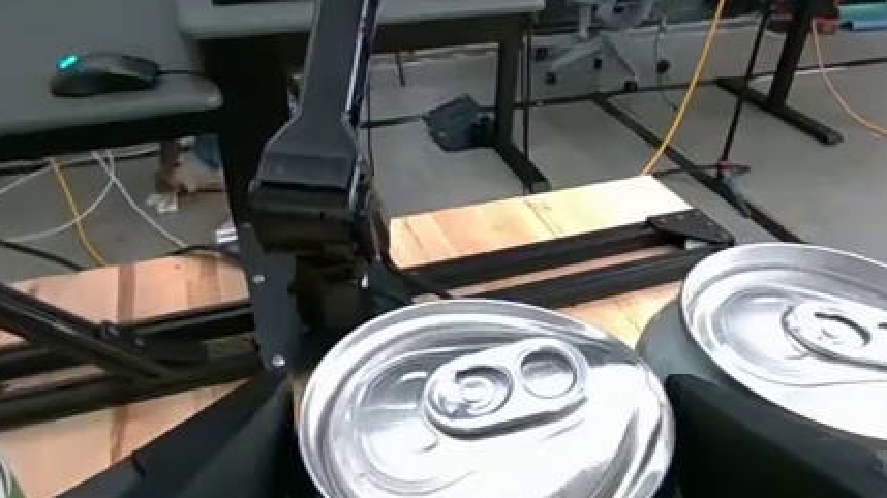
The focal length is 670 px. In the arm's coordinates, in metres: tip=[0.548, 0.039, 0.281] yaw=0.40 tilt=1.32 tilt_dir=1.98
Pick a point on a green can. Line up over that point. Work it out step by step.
Green can: pixel (480, 459)
Going straight down, the gripper lands at: (498, 394)
Error right in the image ≈ -0.003 m
Error up in the image ≈ -0.018 m
Image right, in the arm's axes = (cos(yaw), sin(yaw)) = (cos(0.40), sin(0.40)) = (0.921, 0.389)
Image up, in the arm's axes = (-sin(yaw), cos(yaw)) = (-0.389, 0.921)
Move = error right * image right + error up * image up = -0.003 * (0.921, 0.389) + (-0.018) * (-0.389, 0.921) = (0.004, -0.018) m
Goal = tip + move = (0.548, 0.039) + (0.004, -0.018) = (0.552, 0.021) m
Length of the move = sqrt(0.004^2 + (-0.018)^2) = 0.018 m
Lined up to begin with (within 0.02 m)? 0.018 < 0.02, so yes
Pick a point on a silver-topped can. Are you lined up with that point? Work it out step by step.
Silver-topped can: pixel (844, 377)
Going straight down, the gripper lands at: (498, 394)
Error right in the image ≈ 0.060 m
Error up in the image ≈ 0.005 m
Image right, in the arm's axes = (cos(yaw), sin(yaw)) = (cos(0.40), sin(0.40)) = (0.921, 0.389)
Image up, in the arm's axes = (-sin(yaw), cos(yaw)) = (-0.389, 0.921)
Move = error right * image right + error up * image up = 0.060 * (0.921, 0.389) + 0.005 * (-0.389, 0.921) = (0.053, 0.028) m
Goal = tip + move = (0.548, 0.039) + (0.053, 0.028) = (0.601, 0.067) m
Length of the move = sqrt(0.053^2 + 0.028^2) = 0.060 m
Lined up (within 0.02 m)? 0.060 >= 0.02, so no
